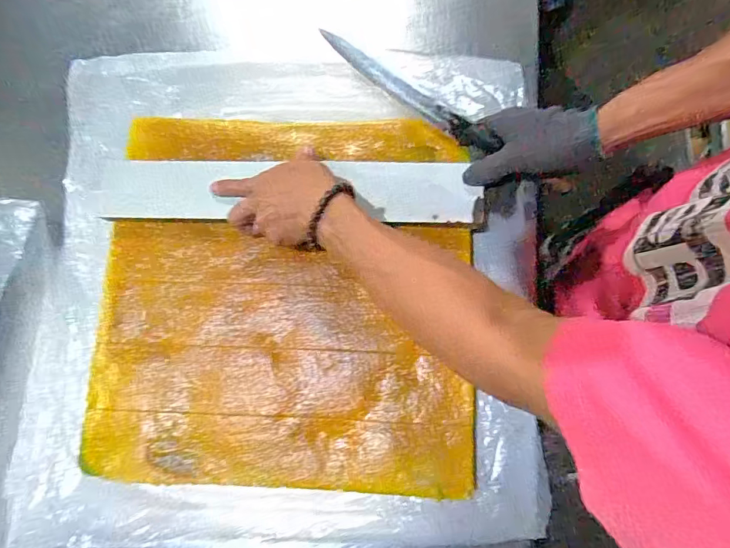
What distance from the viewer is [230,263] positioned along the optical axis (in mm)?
507

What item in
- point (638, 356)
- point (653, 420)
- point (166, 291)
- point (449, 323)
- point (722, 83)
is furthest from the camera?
point (166, 291)

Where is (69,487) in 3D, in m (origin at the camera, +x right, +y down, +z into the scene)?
(-0.336, 0.243, 0.487)

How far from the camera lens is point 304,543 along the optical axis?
1.534ft

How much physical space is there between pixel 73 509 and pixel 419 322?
1.499 ft

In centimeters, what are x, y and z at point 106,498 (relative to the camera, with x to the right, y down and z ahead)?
(-29.1, 25.2, 48.3)

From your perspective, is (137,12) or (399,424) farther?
(137,12)

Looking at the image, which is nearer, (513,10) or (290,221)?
(290,221)

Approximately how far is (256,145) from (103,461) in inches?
15.76

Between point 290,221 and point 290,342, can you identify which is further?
point 290,342

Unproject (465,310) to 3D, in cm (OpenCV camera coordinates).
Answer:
(7.1, 2.6, 30.6)

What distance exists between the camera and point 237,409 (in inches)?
18.60

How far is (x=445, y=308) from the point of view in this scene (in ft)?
1.026

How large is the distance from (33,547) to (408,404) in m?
0.432

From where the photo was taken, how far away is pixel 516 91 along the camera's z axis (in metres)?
0.545

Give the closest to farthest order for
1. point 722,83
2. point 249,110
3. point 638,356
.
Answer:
point 638,356, point 722,83, point 249,110

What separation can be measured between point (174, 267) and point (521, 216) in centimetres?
42.0

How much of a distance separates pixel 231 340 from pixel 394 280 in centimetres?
24.6

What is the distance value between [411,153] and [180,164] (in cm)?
27.8

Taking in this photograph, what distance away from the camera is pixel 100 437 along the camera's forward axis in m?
0.471

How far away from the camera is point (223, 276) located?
50.5cm

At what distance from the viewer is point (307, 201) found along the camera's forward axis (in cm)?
39.9

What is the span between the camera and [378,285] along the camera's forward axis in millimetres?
337
